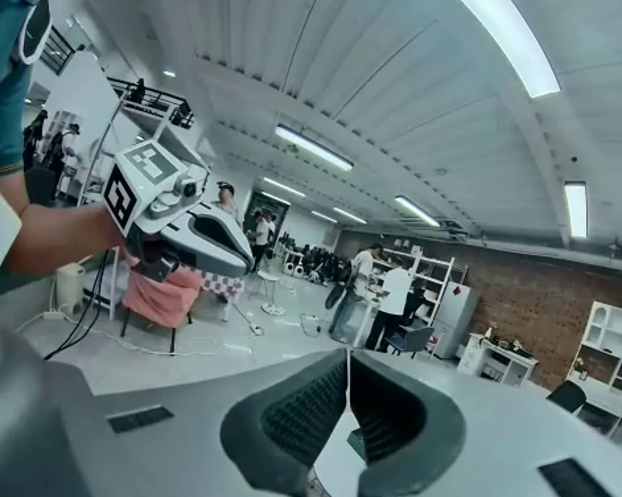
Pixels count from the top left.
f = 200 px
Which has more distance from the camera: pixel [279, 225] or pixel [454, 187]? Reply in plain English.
I think pixel [279, 225].
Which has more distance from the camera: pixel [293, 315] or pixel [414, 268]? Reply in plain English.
I think pixel [414, 268].
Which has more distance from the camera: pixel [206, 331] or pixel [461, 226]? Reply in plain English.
I think pixel [461, 226].
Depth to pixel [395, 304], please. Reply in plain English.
Roughly 2.71 metres from the viewpoint.
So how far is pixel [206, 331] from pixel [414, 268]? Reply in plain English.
It comes to 4.46 metres.
